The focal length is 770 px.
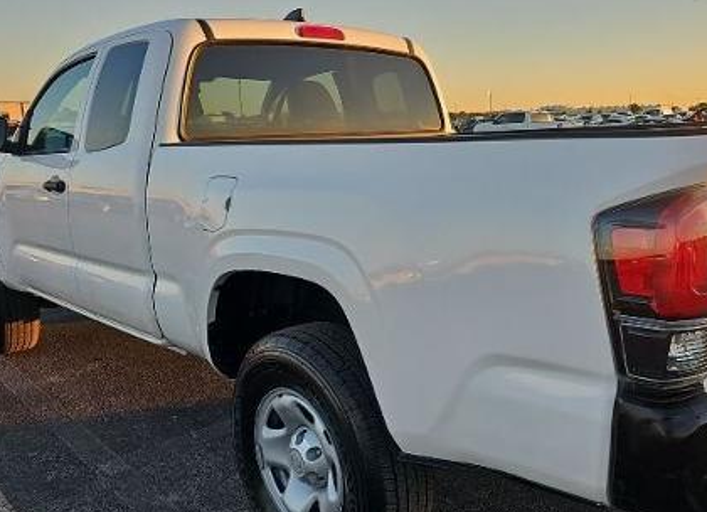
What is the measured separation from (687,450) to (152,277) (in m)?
2.39

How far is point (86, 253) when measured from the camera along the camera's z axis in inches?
155

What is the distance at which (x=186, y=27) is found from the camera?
352cm

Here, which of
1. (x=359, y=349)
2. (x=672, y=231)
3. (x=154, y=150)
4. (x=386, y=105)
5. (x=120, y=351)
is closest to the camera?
(x=672, y=231)

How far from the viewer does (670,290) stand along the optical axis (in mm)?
1620

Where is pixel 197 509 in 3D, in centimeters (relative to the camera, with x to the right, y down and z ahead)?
(-63, 103, 315)

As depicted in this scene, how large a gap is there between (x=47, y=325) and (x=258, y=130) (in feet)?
11.6

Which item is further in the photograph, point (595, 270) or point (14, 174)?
point (14, 174)

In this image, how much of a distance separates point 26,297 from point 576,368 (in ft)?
14.6

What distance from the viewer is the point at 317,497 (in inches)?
103

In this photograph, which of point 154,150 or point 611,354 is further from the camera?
point 154,150

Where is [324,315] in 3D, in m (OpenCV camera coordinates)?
(-0.11, 0.23, 2.90)

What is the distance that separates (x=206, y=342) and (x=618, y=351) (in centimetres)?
186

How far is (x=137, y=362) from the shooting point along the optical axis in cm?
521

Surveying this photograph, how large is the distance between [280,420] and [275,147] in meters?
0.96

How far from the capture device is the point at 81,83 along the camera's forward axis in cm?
429

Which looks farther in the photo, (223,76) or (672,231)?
(223,76)

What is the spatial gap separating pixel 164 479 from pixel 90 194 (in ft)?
4.53

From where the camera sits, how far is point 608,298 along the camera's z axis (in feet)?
5.50

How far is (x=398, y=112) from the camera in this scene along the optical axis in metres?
4.29

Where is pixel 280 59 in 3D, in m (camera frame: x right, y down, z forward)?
(-0.36, -0.97, 3.86)

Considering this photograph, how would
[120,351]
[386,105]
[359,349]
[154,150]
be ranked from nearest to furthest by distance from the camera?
[359,349] < [154,150] < [386,105] < [120,351]

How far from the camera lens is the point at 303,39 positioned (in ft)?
13.0
